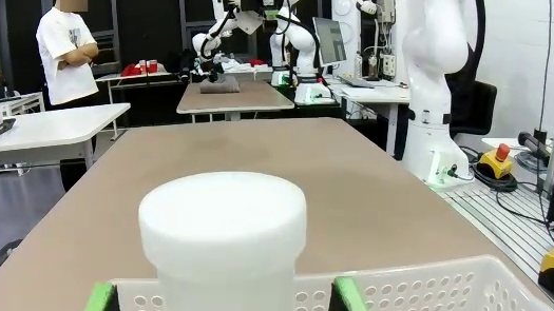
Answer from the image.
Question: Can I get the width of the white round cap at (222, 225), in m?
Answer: 0.049 m

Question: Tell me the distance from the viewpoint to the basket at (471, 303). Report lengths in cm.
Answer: 24.3 cm

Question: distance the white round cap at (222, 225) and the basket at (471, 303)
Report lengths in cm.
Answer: 25.1 cm

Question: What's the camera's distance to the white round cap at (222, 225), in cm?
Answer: 10.5 cm

